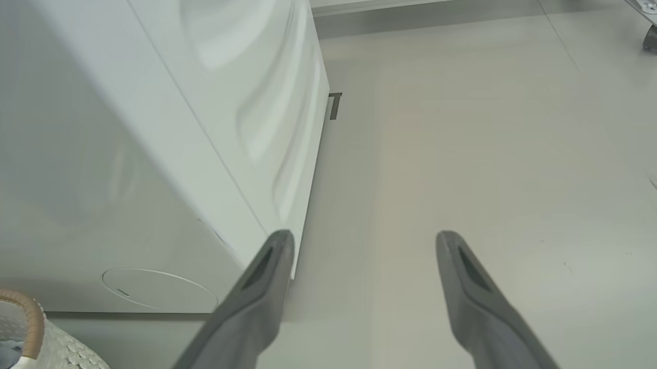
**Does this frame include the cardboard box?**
No.

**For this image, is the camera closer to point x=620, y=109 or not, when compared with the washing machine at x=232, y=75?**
No.

